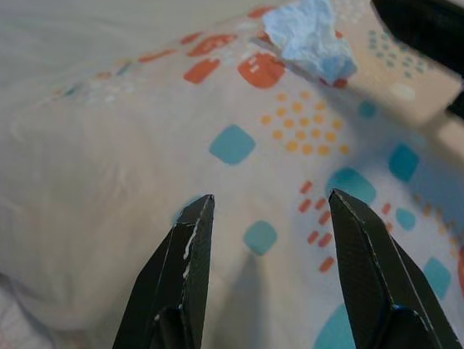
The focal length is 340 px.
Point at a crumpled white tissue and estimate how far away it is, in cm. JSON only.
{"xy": [310, 32], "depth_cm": 24.2}
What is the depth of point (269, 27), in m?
0.250
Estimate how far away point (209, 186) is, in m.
0.179
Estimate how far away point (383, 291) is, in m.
0.070
